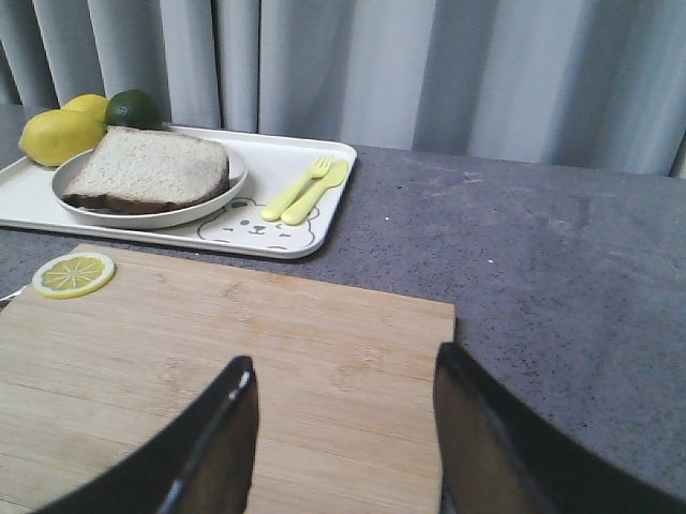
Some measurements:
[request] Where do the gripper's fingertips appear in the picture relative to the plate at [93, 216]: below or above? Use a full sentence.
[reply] The gripper's fingertips appear below the plate at [93, 216] in the picture.
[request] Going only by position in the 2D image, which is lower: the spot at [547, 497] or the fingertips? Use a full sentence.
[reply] In the 2D image, the spot at [547, 497] appears lower than the fingertips.
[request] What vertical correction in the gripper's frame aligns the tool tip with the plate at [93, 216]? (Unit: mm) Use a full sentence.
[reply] The gripper's vertical error to the plate at [93, 216], expressed in its own frame, is 74 millimeters down.
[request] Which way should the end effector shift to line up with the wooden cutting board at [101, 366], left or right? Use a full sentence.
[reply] The wooden cutting board at [101, 366] is positioned to the gripper's left.
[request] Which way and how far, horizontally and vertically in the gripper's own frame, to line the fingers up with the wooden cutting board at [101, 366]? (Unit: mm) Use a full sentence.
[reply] To center the wooden cutting board at [101, 366] on the tool axis, the gripper moves 159 millimeters to the left and 125 millimeters down.
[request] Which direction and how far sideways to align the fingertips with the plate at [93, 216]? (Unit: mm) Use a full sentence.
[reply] The lateral offset of the plate at [93, 216] from the gripper fingertips is 229 millimeters to the left.
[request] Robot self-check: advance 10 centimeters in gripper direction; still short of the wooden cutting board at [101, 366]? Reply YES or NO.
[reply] YES
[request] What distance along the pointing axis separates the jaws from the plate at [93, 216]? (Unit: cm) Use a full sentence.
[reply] Depth-wise, along the approach, the plate at [93, 216] lies in front of the fingers by 36.1 centimeters.
